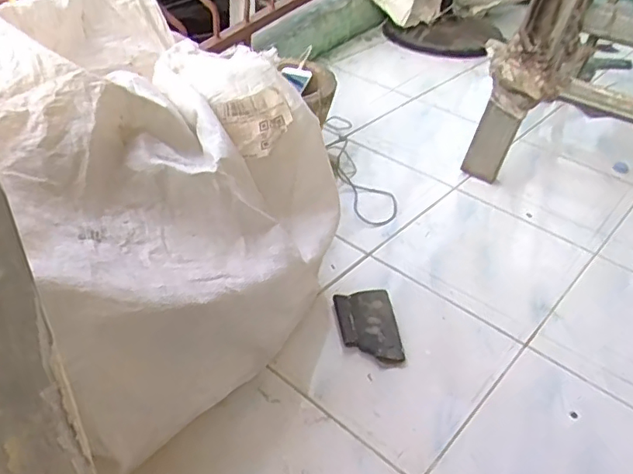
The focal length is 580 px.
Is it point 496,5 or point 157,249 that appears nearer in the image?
point 157,249

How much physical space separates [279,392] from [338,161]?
566 mm

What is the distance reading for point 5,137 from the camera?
0.680 meters

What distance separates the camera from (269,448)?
724 mm

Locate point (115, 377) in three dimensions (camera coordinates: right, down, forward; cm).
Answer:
(-20.7, 14.5, 59.6)

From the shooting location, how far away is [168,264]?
676 millimetres

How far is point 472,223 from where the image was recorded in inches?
44.05

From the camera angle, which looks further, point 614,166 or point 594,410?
point 614,166

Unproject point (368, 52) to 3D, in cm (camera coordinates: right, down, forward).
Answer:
(16.2, -57.3, 179.1)

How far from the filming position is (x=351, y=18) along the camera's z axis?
1.702 m

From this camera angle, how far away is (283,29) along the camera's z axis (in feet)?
4.942

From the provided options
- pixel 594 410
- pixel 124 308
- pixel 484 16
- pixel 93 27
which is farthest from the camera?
pixel 484 16

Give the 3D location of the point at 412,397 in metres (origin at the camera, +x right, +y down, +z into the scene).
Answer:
(0.132, 0.222, 0.799)

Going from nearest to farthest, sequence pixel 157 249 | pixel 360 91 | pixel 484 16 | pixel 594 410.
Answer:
pixel 157 249
pixel 594 410
pixel 360 91
pixel 484 16

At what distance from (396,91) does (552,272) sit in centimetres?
72.3

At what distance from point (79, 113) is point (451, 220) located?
711 mm

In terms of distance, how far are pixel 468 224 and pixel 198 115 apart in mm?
578

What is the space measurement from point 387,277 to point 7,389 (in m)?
0.755

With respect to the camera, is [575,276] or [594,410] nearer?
[594,410]

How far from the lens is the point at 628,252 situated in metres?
1.009

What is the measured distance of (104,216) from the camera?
0.705m

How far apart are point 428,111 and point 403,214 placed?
0.436 meters

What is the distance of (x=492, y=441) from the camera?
740 mm
